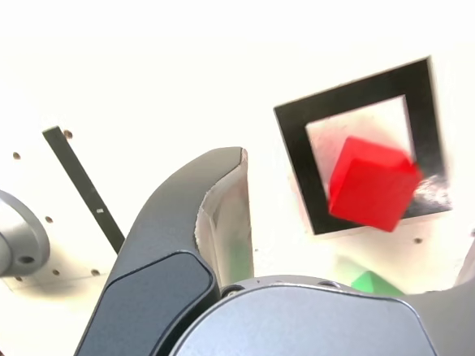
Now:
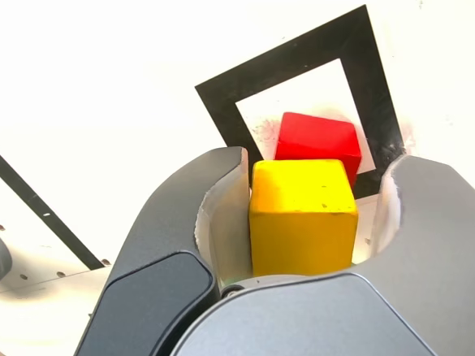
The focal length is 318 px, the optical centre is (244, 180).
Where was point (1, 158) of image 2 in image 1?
[71, 152]
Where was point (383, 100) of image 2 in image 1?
[435, 134]
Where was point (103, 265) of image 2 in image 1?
hidden
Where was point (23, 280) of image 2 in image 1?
[54, 275]
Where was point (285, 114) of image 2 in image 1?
[348, 137]
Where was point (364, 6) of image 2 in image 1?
[429, 57]
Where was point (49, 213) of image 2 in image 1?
[103, 209]
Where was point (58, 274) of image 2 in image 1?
[92, 272]
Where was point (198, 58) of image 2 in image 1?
[281, 83]
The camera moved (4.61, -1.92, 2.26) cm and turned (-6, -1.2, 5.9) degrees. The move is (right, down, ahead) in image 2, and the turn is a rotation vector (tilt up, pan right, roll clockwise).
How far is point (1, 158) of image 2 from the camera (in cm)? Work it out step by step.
Same point in image 1: (71, 152)
Lens distortion: small
Corrected for the turn = (71, 152) rotated by (6, 1.2, -5.9) degrees = (74, 136)
Parallax in x = 74 - 1 = 73 px
Pixels from centre = 74 - 244 = -170 px
Depth = (focal length * move right - pixels from centre * move ahead) / parallax = (318 * 4.61 - (-170) * 2.26) / 73 = (1465.98 - (-384.2)) / 73 = 1850.18 / 73 = 25.3 cm
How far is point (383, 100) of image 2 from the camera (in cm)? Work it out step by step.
Same point in image 1: (435, 134)
Lens distortion: small
Corrected for the turn = (435, 134) rotated by (6, 1.2, -5.9) degrees = (441, 78)
Parallax in x = 441 - 383 = 58 px
Pixels from centre = 441 - 244 = 197 px
Depth = (focal length * move right - pixels from centre * move ahead) / parallax = (318 * 4.61 - 197 * 2.26) / 58 = (1465.98 - 445.22) / 58 = 1020.76 / 58 = 17.6 cm
